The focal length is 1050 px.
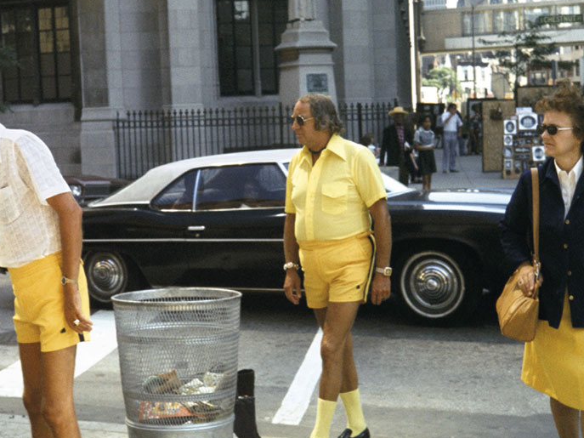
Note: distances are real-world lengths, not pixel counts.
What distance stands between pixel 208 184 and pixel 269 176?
2.06ft

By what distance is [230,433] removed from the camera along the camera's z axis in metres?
5.42

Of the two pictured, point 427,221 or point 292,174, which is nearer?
point 292,174

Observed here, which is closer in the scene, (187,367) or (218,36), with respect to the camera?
(187,367)

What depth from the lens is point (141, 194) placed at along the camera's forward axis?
34.8 feet

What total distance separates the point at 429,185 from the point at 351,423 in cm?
1630

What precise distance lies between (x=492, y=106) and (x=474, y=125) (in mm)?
13763

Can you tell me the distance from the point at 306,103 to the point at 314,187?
457 mm

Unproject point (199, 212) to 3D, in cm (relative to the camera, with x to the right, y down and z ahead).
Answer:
(-90, -7, 1010)

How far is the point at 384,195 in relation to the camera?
18.5ft

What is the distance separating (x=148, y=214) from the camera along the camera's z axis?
1032 cm

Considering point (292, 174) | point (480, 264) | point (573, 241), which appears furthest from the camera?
point (480, 264)

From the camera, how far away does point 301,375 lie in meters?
8.06

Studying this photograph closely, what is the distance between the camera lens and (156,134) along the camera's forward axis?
27.5 m

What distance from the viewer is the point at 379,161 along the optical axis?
2362 centimetres

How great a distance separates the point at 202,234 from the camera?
392 inches

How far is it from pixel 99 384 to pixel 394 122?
13.8 m

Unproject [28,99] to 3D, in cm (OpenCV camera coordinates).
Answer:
(-742, -335, 2924)

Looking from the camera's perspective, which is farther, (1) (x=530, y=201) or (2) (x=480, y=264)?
(2) (x=480, y=264)

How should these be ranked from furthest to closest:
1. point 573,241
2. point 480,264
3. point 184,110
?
point 184,110 → point 480,264 → point 573,241

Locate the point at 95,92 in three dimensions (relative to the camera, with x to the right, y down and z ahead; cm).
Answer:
(-517, -333, 2737)

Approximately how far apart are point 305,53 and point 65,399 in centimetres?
1818

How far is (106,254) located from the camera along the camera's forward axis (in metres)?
10.6
